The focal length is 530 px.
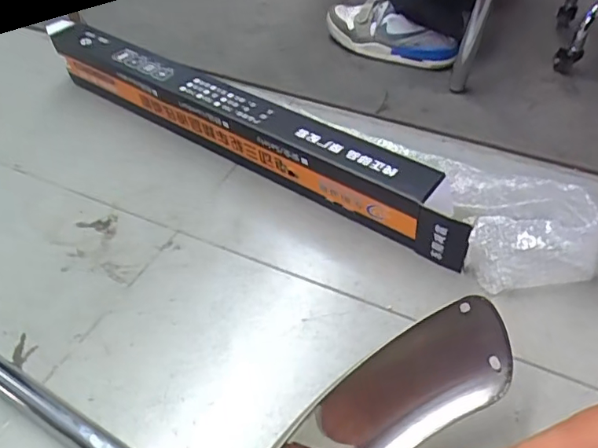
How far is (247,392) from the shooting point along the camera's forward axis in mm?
582

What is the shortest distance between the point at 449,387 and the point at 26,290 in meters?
0.55

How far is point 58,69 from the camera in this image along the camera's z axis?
103.1cm

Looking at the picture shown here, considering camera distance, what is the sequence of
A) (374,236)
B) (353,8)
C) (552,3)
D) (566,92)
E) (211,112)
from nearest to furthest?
(374,236) < (211,112) < (566,92) < (353,8) < (552,3)

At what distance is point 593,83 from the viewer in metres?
1.04

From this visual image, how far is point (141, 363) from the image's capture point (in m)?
0.62

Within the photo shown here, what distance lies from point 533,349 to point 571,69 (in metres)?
0.67

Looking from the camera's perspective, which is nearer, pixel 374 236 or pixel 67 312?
pixel 67 312

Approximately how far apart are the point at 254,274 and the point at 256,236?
0.203 feet

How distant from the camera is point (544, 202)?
69.5cm

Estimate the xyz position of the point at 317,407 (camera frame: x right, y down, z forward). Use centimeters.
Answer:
(1.5, 14.8, 42.6)

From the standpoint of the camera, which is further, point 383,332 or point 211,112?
point 211,112

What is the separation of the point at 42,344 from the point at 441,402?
1.540 ft

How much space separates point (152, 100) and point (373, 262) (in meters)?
0.49

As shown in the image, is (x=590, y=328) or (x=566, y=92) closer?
(x=590, y=328)

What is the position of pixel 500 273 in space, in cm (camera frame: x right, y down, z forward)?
(24.9, 6.2, 65.5)

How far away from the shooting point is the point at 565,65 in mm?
1036

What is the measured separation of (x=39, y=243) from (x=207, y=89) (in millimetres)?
339

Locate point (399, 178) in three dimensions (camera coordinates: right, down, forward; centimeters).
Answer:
(13.0, -5.9, 68.2)

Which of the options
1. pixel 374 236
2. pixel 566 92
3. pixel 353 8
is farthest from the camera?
pixel 353 8

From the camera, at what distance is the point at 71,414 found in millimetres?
542

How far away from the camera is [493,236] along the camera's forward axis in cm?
67.4

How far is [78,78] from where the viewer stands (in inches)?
40.59
